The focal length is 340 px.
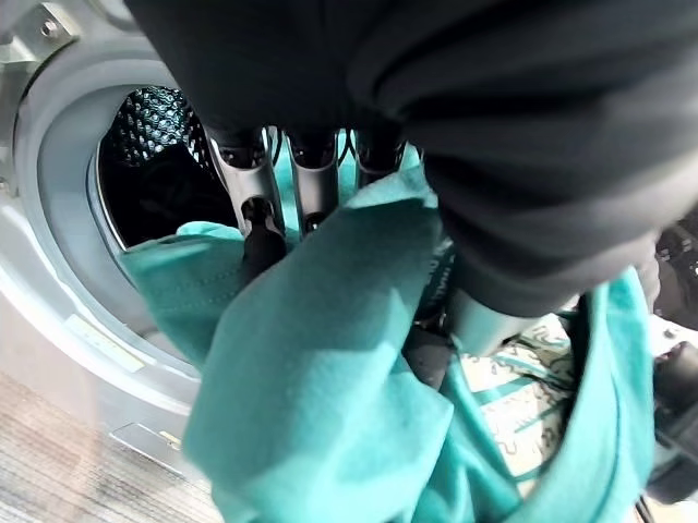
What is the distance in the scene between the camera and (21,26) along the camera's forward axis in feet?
0.70

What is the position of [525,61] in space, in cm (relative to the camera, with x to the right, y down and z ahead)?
(2.4, -3.1, 4.9)

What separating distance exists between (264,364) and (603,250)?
0.08m

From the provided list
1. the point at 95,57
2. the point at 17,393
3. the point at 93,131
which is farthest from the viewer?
the point at 17,393

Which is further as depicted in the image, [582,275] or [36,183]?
[36,183]

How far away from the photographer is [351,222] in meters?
0.10

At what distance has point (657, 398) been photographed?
161mm

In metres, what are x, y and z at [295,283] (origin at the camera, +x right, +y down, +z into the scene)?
(-0.018, 0.001, 0.097)

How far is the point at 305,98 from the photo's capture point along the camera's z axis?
7.8 cm

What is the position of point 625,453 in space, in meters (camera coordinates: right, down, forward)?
(0.074, 0.048, 0.094)

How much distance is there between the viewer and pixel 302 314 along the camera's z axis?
0.10m

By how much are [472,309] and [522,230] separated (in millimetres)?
34

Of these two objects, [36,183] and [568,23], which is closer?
[568,23]

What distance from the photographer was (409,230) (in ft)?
0.33

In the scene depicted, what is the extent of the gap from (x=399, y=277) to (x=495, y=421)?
5.2 cm

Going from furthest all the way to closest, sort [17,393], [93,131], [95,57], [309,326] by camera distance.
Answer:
[17,393] > [93,131] > [95,57] > [309,326]

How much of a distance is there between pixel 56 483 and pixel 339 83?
64.1 centimetres

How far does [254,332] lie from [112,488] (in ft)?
1.96

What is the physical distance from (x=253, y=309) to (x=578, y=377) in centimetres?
9.9

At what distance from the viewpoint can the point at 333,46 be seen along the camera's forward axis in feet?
0.21

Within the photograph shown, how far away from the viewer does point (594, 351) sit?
0.10m

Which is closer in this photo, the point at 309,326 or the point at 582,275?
the point at 582,275

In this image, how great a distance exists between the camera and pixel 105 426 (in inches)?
18.29
